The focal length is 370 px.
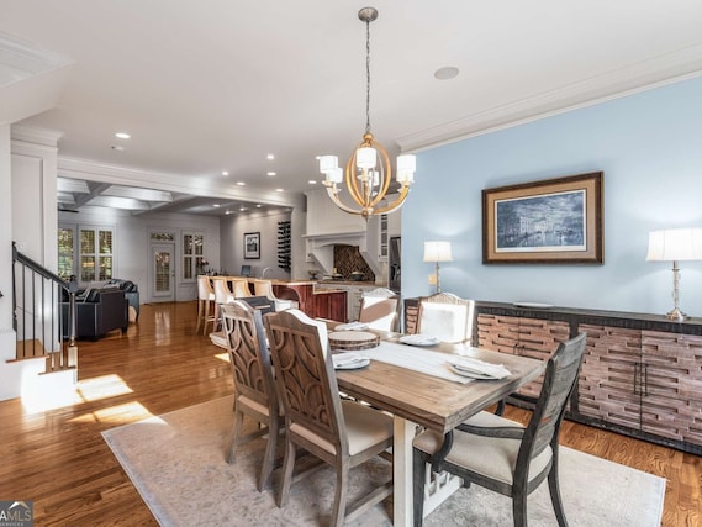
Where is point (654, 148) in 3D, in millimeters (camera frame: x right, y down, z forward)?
(2302, -870, 2839)

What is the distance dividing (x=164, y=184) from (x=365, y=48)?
16.2 ft

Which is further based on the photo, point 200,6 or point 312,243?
point 312,243

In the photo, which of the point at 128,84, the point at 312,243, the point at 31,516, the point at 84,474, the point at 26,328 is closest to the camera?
the point at 31,516

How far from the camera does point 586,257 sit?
10.3 feet

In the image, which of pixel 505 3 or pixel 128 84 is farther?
pixel 128 84

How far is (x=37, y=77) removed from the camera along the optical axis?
8.92 ft

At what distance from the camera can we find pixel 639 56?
8.78ft

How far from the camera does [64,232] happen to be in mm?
9539

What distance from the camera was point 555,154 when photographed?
10.9 feet

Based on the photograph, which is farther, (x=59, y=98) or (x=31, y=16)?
(x=59, y=98)

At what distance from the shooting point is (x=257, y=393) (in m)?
2.21

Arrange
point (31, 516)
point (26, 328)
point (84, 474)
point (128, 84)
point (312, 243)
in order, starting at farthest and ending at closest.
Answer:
1. point (312, 243)
2. point (26, 328)
3. point (128, 84)
4. point (84, 474)
5. point (31, 516)

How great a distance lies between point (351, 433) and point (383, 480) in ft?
2.02

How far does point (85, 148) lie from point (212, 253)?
24.0 feet

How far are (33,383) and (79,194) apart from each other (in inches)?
227

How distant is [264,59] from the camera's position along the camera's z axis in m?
2.69

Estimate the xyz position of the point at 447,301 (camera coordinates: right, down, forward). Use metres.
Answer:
(0.73, 0.29, 2.82)

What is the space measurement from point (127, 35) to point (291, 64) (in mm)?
1066

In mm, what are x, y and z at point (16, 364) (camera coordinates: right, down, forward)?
(-3097, 937, 3431)

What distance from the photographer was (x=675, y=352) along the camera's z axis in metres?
2.49

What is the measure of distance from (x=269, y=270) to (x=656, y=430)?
8.52m

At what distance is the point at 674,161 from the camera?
2.76m
